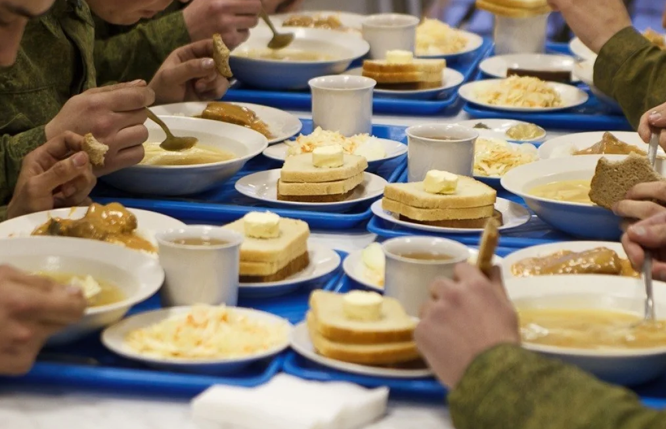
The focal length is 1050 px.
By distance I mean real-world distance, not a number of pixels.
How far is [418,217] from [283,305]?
409 millimetres

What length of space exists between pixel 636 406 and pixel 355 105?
59.1 inches

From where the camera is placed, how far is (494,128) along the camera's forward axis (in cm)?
283

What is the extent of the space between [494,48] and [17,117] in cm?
188

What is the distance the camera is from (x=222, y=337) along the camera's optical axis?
1.55 metres

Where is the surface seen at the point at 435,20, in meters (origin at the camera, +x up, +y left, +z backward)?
(0.70, -0.37, -3.80)

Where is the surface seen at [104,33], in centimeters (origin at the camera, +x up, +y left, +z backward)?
(59, 75, -347)

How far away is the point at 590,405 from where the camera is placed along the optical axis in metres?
1.28

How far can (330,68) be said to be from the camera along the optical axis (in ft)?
10.6

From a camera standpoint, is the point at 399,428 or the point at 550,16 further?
the point at 550,16

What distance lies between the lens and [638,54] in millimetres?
2809

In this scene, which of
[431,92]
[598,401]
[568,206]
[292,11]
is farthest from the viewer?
[292,11]

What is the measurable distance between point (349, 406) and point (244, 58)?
1963 millimetres

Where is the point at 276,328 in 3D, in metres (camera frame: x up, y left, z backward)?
(-0.17, 0.09, -1.61)

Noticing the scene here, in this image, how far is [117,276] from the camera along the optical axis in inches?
68.2

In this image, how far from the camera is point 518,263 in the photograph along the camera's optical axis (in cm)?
183

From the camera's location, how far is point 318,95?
2.68 m

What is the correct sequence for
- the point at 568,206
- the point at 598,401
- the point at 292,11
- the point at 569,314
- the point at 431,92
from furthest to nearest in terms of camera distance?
the point at 292,11 → the point at 431,92 → the point at 568,206 → the point at 569,314 → the point at 598,401

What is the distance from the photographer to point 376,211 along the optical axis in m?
2.13

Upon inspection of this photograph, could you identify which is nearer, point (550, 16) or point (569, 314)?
point (569, 314)

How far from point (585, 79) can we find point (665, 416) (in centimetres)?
197

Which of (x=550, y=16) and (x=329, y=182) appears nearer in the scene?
(x=329, y=182)

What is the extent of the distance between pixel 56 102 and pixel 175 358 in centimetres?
133
